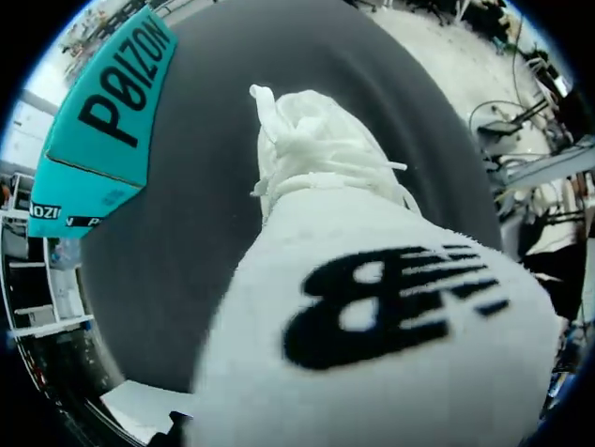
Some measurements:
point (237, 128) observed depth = 190 mm
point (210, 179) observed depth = 188 mm
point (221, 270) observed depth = 178 mm
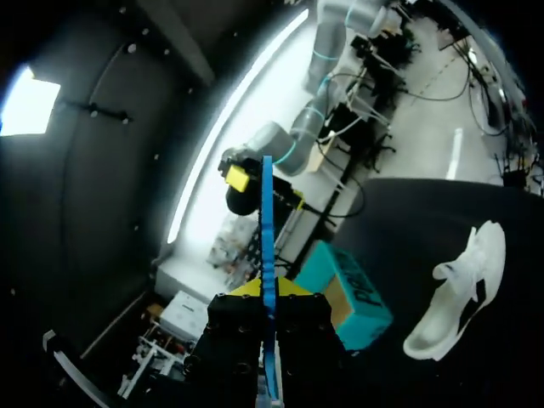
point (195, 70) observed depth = 1817 mm
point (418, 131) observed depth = 1428 mm
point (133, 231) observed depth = 2755 mm
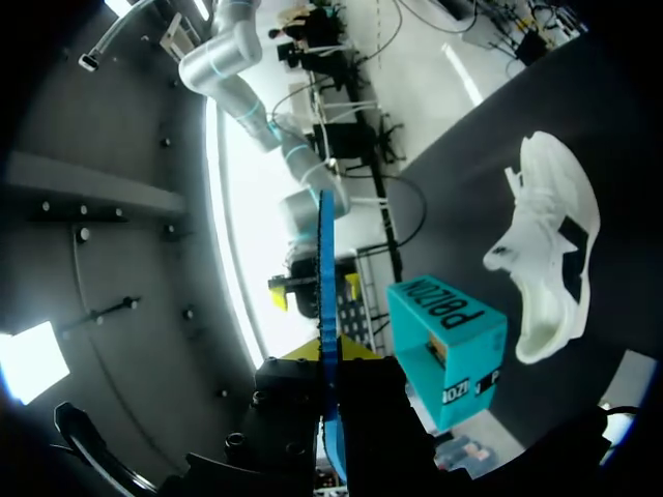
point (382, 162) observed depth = 2723 mm
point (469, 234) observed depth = 429 mm
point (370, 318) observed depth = 2865 mm
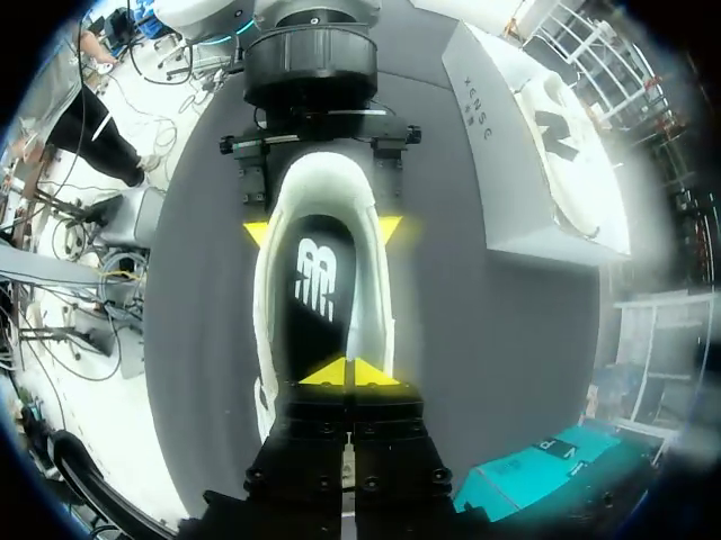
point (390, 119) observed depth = 138 mm
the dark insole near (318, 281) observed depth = 170 mm
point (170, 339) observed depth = 189 mm
